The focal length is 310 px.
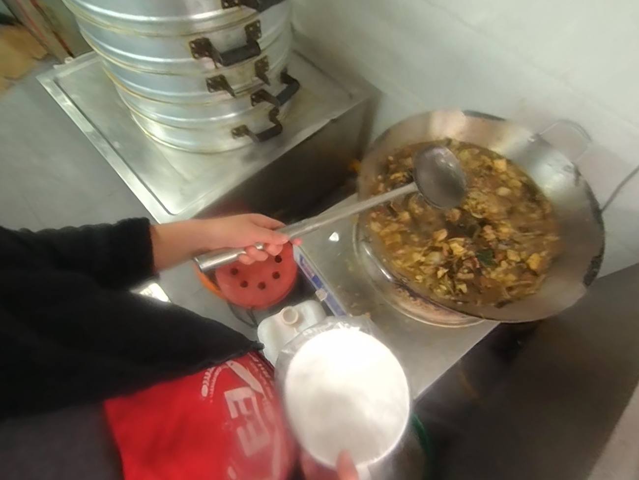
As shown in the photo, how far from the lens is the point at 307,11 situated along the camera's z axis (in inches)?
50.76

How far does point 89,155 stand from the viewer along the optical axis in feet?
6.565

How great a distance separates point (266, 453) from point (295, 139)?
1.045m

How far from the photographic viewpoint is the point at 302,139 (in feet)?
3.862

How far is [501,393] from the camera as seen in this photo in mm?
1017

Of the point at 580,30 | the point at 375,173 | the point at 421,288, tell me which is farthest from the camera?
the point at 580,30

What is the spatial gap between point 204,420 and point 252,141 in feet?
3.342

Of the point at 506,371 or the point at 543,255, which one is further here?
the point at 506,371

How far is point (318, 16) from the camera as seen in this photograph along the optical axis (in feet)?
4.214

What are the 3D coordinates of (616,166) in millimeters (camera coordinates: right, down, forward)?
(714, -177, 746)

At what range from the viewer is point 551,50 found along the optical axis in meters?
0.860

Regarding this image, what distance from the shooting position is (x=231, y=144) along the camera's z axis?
1118 mm

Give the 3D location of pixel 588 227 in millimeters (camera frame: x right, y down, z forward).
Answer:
(553, -25, 636)

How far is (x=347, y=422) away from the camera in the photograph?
0.424 metres

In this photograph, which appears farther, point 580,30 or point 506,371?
point 506,371

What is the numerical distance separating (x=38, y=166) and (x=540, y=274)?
103.90 inches

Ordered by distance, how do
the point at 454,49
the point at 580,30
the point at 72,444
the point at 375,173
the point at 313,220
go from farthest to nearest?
1. the point at 454,49
2. the point at 580,30
3. the point at 375,173
4. the point at 313,220
5. the point at 72,444

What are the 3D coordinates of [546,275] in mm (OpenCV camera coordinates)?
(459, 72, 627)

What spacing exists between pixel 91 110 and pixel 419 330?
1.468 m

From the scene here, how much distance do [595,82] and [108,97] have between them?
64.14 inches

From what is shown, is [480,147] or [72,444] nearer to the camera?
[72,444]

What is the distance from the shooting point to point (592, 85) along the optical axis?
2.684 feet

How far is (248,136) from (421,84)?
2.252 feet
